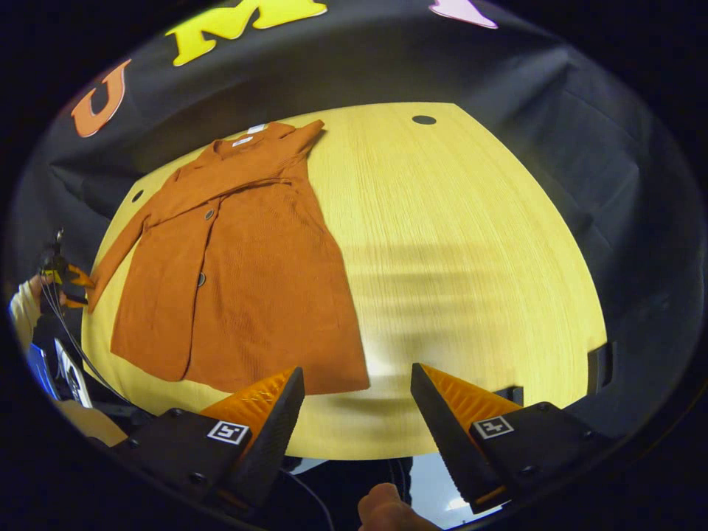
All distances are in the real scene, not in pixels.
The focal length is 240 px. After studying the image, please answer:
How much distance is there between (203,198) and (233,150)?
19.3cm

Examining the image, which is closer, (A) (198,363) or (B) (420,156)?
(A) (198,363)

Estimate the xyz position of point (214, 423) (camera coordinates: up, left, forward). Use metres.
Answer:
(-0.070, 0.055, 0.060)

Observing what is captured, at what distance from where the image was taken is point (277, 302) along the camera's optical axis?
0.812 feet

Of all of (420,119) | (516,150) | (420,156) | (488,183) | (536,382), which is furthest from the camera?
(516,150)

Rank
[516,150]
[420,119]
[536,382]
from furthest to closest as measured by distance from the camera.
[516,150] > [420,119] > [536,382]

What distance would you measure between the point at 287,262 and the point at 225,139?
0.544 m

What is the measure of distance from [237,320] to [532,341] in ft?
1.100

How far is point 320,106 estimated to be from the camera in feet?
1.577

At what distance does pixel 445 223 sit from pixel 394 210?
0.070m

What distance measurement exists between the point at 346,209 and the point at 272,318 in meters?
0.187

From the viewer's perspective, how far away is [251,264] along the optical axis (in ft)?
0.893

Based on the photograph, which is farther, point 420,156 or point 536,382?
point 420,156

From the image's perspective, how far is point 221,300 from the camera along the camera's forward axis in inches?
9.83

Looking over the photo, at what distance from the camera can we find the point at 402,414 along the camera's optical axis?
185mm

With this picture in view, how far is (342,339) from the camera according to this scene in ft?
0.734

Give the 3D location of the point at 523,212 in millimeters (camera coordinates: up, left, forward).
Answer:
(91, -252, 278)

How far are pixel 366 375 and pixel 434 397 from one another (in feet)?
0.382

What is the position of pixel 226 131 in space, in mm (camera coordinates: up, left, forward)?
(423, 351, 486)

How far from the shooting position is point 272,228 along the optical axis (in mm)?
296

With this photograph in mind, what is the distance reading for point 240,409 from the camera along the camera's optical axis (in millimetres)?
83

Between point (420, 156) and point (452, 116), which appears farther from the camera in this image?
point (452, 116)

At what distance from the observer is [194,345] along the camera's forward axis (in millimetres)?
221
